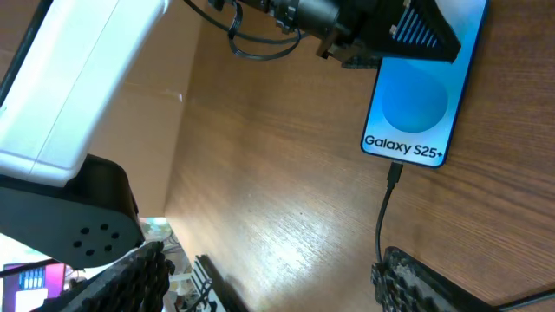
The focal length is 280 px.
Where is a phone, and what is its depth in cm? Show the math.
Pixel: (419, 87)
Endpoints: (382, 64), (464, 86)
Apparent size = sqrt((464 - 382)**2 + (86 - 64)**2) = 85 px
Physical size ~ 7.3 cm
Distance from the camera = focal length * physical size / apparent size = 280 * 7.3 / 85 = 24.0 cm
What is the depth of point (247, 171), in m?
0.534
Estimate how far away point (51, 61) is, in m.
0.175
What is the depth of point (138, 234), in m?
0.242
